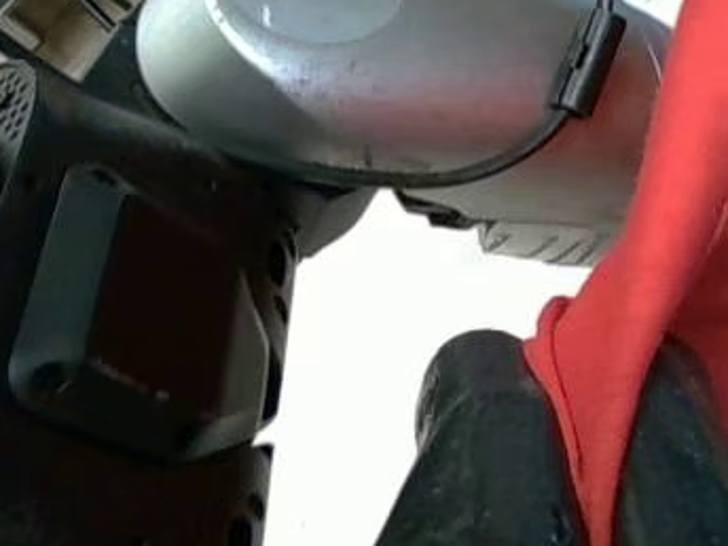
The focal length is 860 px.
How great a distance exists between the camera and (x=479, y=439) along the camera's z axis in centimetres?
6.6

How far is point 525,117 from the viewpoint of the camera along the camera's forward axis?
9.99 inches

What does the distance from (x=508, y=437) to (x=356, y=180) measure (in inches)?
7.61

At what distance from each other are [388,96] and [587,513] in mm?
194

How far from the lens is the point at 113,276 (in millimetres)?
165

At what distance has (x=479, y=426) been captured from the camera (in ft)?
0.220

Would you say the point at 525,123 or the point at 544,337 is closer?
the point at 544,337

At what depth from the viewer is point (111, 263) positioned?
0.166 metres

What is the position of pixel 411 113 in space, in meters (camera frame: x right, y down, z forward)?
(0.014, -0.046, 0.246)

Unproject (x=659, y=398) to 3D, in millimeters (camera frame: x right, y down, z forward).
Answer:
(24, 10, 68)

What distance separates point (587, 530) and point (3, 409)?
5.02 inches

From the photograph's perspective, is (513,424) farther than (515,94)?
No

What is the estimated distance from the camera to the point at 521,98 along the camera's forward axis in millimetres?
252

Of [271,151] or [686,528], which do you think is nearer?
[686,528]

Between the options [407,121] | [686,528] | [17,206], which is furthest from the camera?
[407,121]

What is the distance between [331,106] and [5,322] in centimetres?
11.2

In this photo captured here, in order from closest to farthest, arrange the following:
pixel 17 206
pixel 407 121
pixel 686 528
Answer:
pixel 686 528, pixel 17 206, pixel 407 121

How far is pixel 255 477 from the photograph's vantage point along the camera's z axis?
208 mm

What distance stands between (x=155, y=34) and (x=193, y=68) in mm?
18

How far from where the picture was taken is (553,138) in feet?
0.824

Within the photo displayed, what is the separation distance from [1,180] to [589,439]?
0.462 ft

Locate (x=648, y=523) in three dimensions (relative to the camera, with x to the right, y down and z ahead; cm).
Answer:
(2.0, 1.8, 5.9)

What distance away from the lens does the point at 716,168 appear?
2.92 inches
